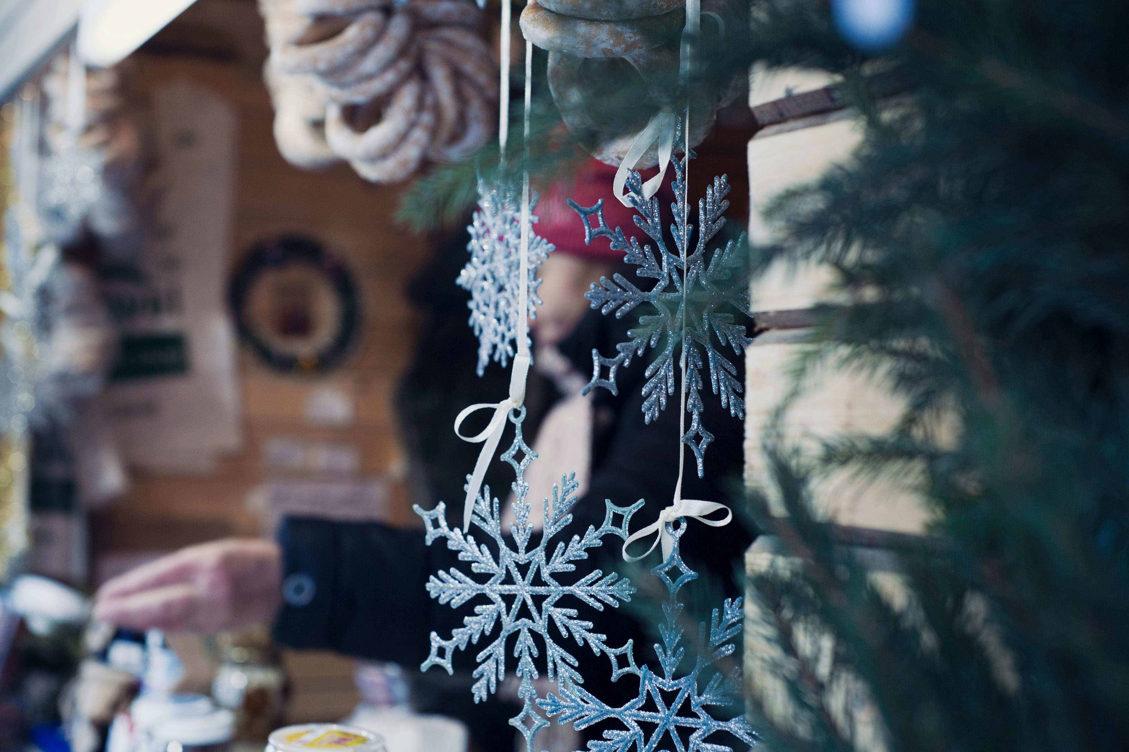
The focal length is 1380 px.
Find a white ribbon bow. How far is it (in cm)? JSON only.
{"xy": [491, 430], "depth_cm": 52.4}
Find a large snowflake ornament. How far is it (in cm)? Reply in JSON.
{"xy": [526, 590], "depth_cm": 52.0}
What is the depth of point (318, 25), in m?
0.65
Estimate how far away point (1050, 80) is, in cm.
29.8
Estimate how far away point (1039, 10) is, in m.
0.30
